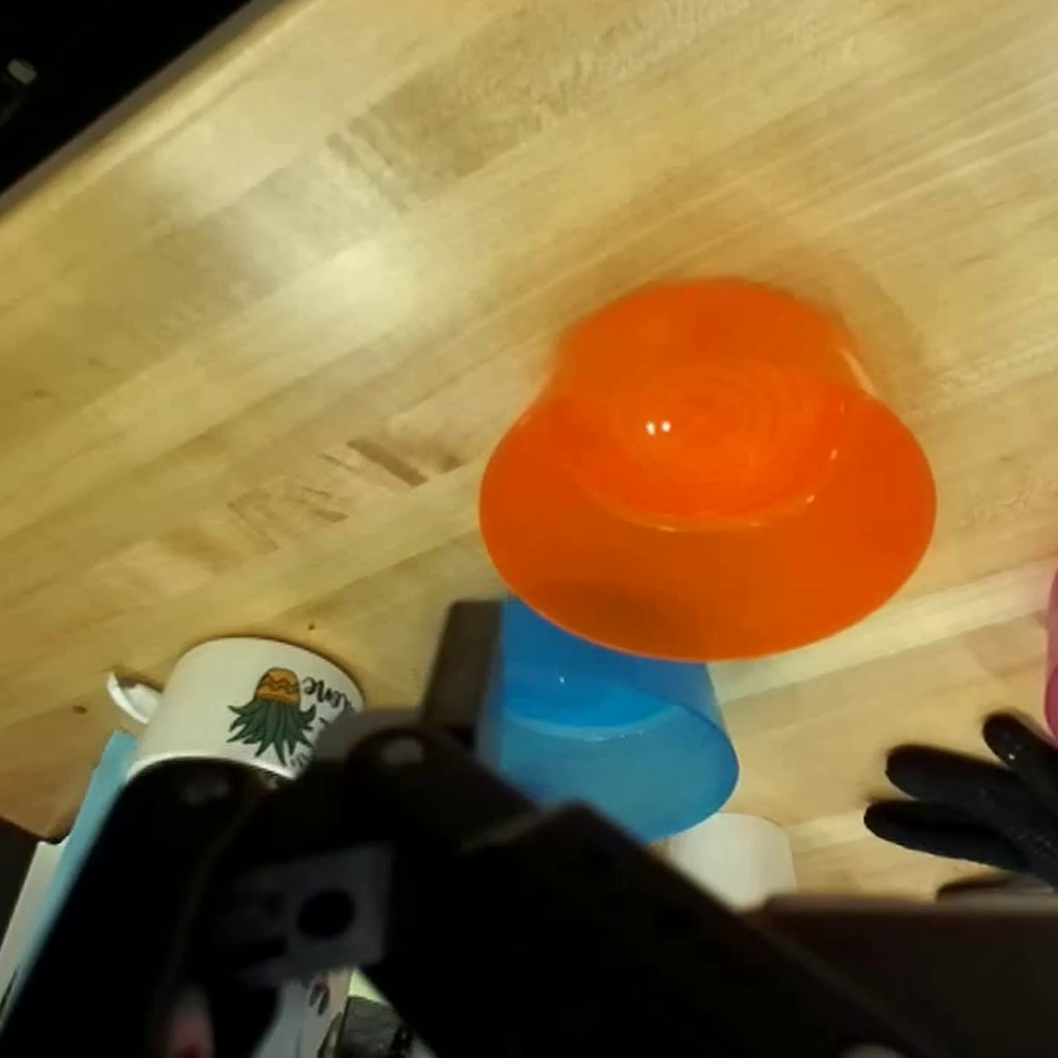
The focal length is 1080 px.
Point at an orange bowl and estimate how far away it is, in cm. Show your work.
Pixel: (710, 490)
Edge pixels: (588, 319), (796, 645)
Size in the image = sqrt((796 - 588)^2 + (645 - 319)^2) = 387 px
Physical size ≈ 11.4 cm
Depth = focal length * physical size / size in the image = 1080 * 11.4 / 387 = 31.8 cm
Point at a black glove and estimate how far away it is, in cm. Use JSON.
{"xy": [1030, 817], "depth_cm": 44.6}
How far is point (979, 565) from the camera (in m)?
0.359
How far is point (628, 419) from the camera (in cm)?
31.8
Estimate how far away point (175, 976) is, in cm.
8.2
